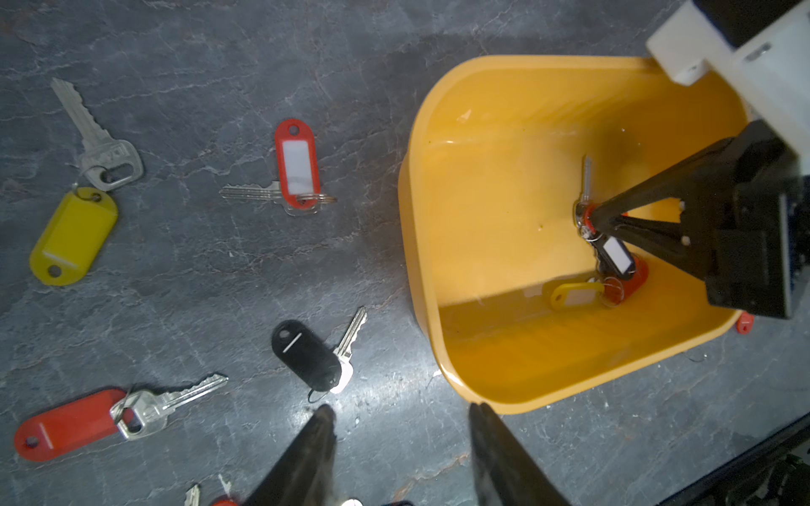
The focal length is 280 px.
If the black-tagged key at [299, 348] tows the yellow tag at [572, 296] behind it, which way is the pair heading in the image, left or right?

left

If a robot wrongly reported which side of the red tag at [299, 178] the yellow tag at [572, 296] is on, what did it report, right or left?

left

If the image were displayed upside down on a monitor, which of the yellow tag at [572, 296] or the red tag at [299, 178] would a viewer see further down the screen?

the red tag

